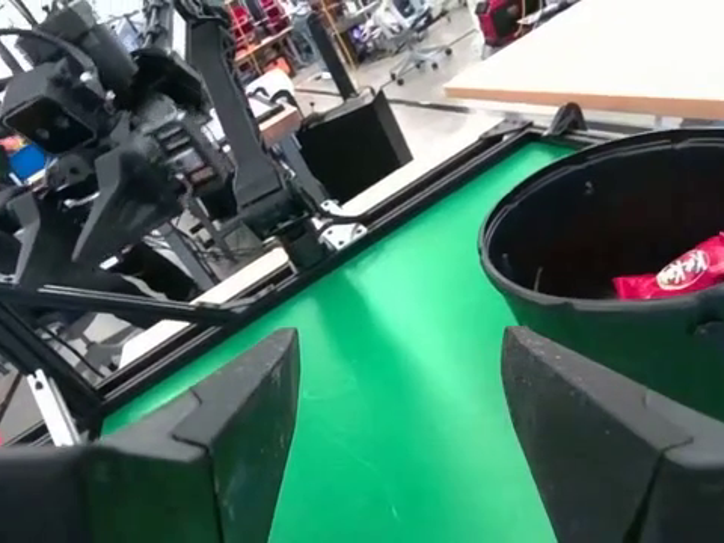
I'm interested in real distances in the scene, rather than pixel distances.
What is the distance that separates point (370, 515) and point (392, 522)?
2.0 centimetres

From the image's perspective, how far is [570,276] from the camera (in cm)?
38.5

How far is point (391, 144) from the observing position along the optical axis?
104.43 inches

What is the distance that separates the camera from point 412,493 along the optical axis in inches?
14.00

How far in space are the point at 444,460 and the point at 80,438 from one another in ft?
1.533

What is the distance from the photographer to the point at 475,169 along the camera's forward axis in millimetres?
705

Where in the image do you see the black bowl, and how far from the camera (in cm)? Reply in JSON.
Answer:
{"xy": [674, 258], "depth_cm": 36.5}

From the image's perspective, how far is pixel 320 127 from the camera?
2.568 m

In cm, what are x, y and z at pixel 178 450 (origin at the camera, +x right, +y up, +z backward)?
(-2.2, -2.1, -5.7)

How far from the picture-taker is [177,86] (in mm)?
433

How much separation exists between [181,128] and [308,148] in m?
2.340

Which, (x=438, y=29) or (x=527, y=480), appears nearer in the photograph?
(x=527, y=480)

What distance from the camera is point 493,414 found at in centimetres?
37.9

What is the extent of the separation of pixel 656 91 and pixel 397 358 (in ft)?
1.540

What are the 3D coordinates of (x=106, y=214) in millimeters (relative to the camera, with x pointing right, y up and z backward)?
(-160, 35, -302)

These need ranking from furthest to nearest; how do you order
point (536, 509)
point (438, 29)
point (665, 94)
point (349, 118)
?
point (438, 29)
point (349, 118)
point (665, 94)
point (536, 509)

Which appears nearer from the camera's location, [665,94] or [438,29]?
[665,94]

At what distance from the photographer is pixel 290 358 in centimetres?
9.3
